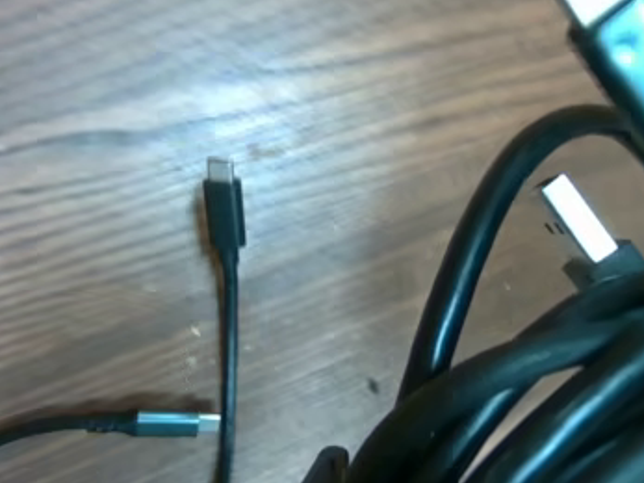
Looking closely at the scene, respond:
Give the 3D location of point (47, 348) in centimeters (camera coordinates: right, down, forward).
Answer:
(-9.1, 3.6, 21.3)

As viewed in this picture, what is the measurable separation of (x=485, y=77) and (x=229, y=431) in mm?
177

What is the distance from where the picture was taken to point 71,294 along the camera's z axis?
215 millimetres

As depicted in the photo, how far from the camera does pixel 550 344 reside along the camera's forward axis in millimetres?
74

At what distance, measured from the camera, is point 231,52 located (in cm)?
23.1

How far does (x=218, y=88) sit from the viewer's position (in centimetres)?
22.9

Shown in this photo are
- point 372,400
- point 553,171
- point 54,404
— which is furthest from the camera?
point 553,171

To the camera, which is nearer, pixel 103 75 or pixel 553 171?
pixel 103 75

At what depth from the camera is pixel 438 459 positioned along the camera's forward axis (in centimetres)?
7.3

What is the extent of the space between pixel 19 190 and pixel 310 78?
4.27 inches

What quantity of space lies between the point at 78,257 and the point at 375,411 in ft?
0.401

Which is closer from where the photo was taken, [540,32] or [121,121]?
[121,121]

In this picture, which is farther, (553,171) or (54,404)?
(553,171)

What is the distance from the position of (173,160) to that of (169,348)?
6.7cm

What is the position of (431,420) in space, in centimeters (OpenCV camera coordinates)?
(1.4, 2.3, 7.4)

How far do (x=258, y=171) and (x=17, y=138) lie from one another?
0.260ft

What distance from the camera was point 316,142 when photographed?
236 mm

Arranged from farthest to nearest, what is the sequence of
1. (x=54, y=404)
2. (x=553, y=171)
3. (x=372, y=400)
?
(x=553, y=171) → (x=372, y=400) → (x=54, y=404)

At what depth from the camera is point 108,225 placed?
0.219 meters

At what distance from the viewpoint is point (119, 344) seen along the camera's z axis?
0.714 ft

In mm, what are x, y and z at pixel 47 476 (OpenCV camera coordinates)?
(-92, 79, 211)

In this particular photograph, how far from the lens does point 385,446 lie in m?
0.077

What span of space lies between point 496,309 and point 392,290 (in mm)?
48
